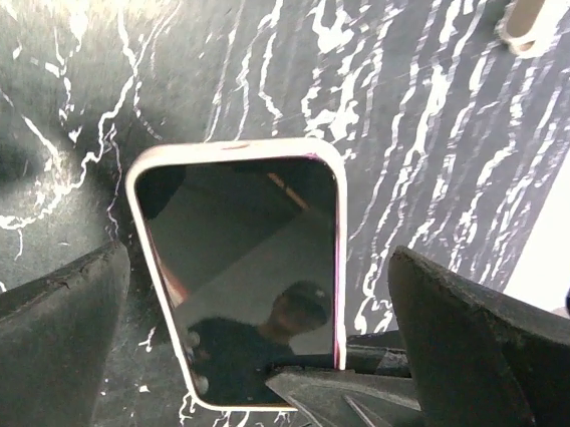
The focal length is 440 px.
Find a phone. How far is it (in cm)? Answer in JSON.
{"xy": [238, 201], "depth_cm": 15.0}
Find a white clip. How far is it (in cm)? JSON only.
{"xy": [539, 5], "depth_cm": 33.5}
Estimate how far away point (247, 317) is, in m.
0.18
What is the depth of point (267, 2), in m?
0.21
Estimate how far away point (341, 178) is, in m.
0.14
